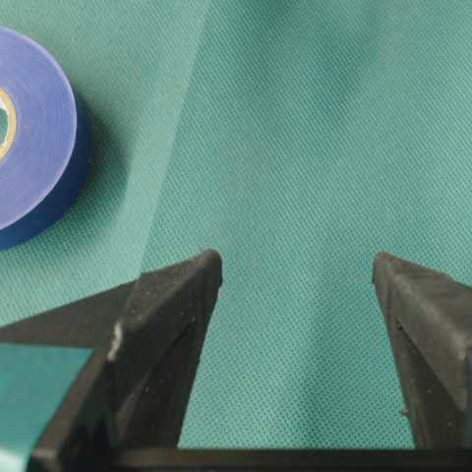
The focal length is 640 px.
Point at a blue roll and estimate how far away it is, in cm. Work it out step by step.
Pixel: (44, 143)
Opposite edges: (45, 50), (45, 228)
Apparent size = 228 - 50 = 178 px
Actual size ≈ 5.9 cm
Depth = focal length * actual size / apparent size = 640 * 5.9 / 178 = 21.2 cm
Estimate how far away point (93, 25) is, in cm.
23.5
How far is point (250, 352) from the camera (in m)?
0.21
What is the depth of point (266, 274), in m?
0.22
